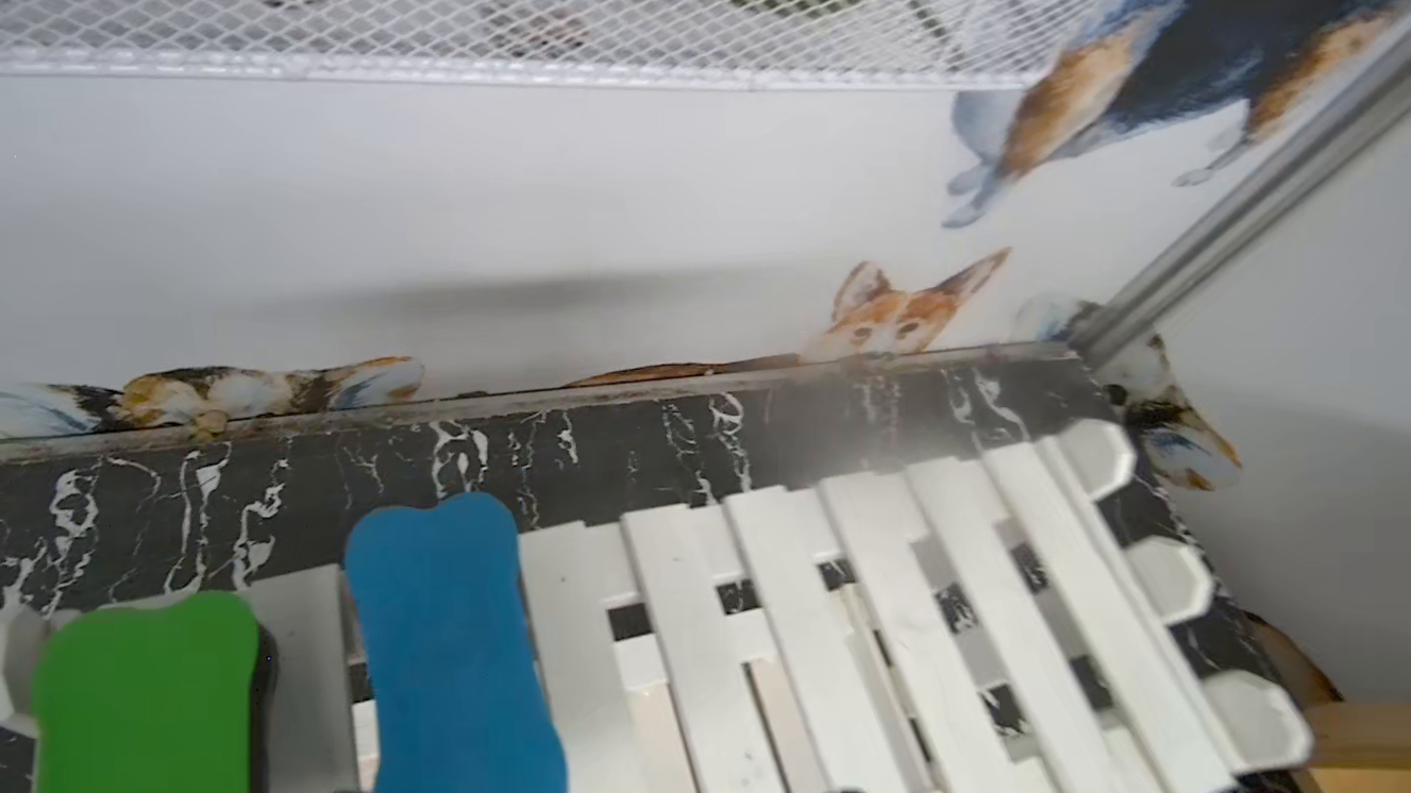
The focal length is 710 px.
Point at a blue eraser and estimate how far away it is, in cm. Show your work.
Position in the image: (472, 766)
Opposite edges: (374, 699), (536, 666)
Size in the image = √((536 − 374)² + (699 − 666)²) = 165 px
Physical size ≈ 3.2 cm
Depth = focal length × physical size / size in the image = 710 × 3.2 / 165 = 13.8 cm
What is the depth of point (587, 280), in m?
0.472
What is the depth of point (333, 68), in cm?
18.0
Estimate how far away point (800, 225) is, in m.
0.479
